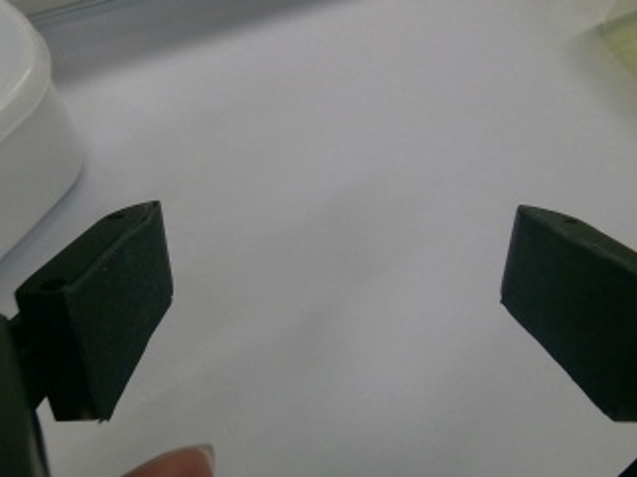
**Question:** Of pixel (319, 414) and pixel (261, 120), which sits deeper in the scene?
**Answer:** Pixel (261, 120) is the farther one.

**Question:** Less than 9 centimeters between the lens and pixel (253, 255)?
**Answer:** no

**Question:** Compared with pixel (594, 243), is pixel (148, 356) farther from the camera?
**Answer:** yes

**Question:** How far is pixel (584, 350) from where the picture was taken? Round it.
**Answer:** It's roughly 8 centimeters from the lens.

